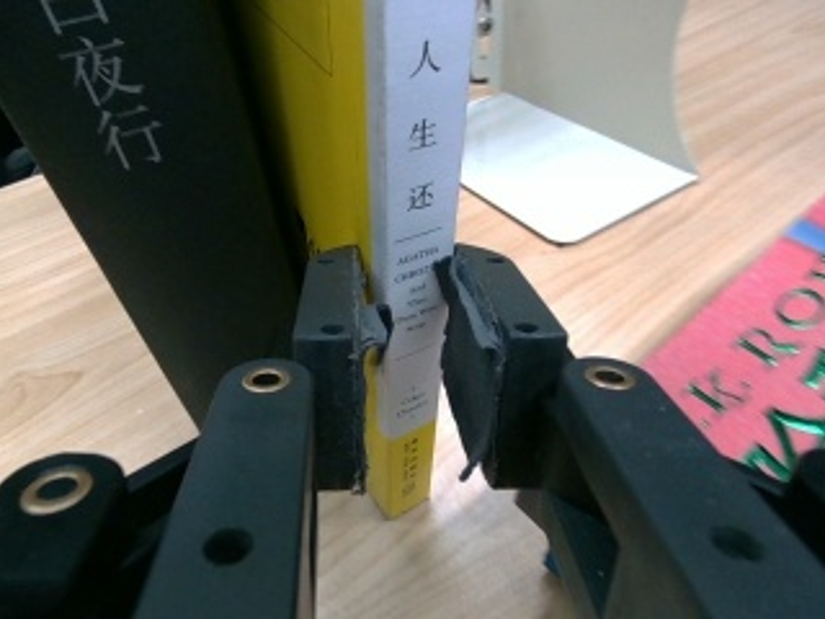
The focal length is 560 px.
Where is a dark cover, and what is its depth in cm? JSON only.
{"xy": [104, 70], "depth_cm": 9.1}
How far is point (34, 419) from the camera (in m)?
0.194
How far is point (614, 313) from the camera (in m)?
0.202
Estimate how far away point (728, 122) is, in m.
0.294
